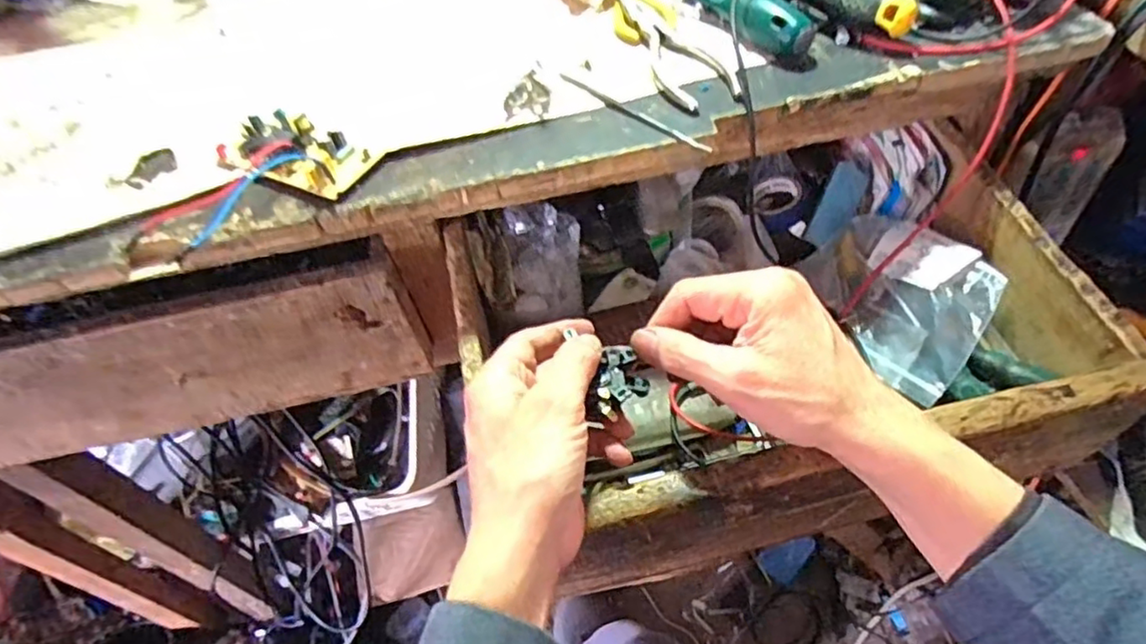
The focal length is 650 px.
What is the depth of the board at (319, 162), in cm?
40.6
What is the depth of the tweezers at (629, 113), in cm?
41.1
